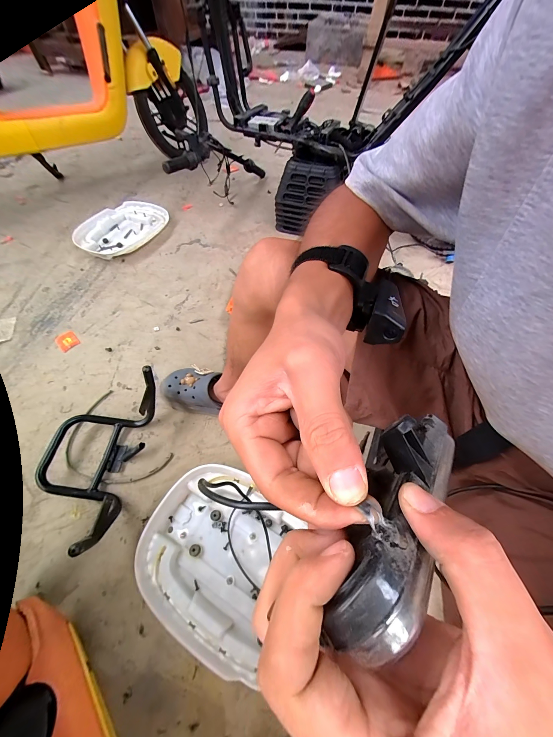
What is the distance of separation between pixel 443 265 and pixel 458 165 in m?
0.933

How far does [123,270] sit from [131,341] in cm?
33.5

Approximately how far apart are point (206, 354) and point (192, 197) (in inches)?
34.42

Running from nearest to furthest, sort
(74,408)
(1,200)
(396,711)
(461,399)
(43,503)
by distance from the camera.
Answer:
(396,711) < (461,399) < (43,503) < (74,408) < (1,200)

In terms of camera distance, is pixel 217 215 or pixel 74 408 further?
pixel 217 215

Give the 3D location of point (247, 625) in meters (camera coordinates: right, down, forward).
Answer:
(-0.051, 0.458, 0.465)

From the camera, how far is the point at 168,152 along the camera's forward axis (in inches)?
47.05

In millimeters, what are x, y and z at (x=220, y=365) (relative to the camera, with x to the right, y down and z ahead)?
(-161, -9, 746)

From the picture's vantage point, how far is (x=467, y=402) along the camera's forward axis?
30.9cm

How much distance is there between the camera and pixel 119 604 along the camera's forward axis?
47.7 cm

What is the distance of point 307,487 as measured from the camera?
0.378 feet

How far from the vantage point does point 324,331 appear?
0.130m

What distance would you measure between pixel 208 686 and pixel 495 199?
72.6cm

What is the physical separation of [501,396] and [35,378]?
0.984 meters

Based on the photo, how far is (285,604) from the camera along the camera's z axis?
8.8 centimetres

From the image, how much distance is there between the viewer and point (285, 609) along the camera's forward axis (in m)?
0.087

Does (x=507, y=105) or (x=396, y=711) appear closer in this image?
(x=396, y=711)

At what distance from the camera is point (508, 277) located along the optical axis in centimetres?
18.8

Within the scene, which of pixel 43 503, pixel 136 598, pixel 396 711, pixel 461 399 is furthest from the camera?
pixel 43 503

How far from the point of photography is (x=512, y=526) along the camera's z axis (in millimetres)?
284

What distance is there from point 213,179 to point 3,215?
2.907 feet

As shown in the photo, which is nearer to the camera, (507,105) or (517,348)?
(507,105)

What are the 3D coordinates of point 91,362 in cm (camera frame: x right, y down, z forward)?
(-52.2, -1.7, 73.7)
